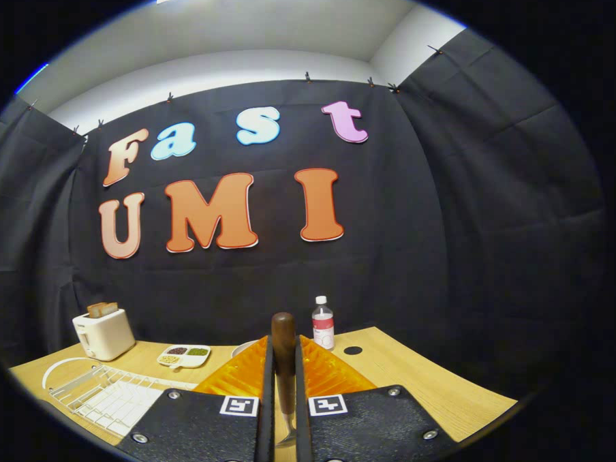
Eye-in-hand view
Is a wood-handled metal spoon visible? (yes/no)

Yes.

